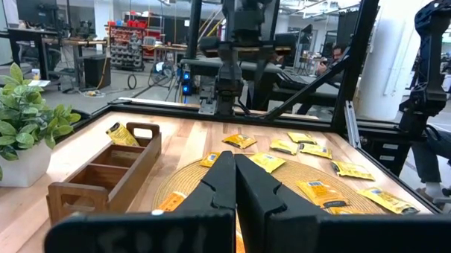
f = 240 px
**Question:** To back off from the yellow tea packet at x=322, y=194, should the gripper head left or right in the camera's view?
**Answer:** Left

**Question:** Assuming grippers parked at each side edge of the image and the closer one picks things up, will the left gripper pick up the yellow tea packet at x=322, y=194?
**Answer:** No

